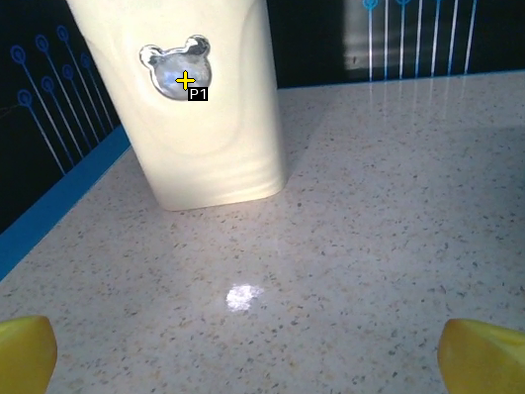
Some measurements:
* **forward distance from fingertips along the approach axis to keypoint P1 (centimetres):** 20.4
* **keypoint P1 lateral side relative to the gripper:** left
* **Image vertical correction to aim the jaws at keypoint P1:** up
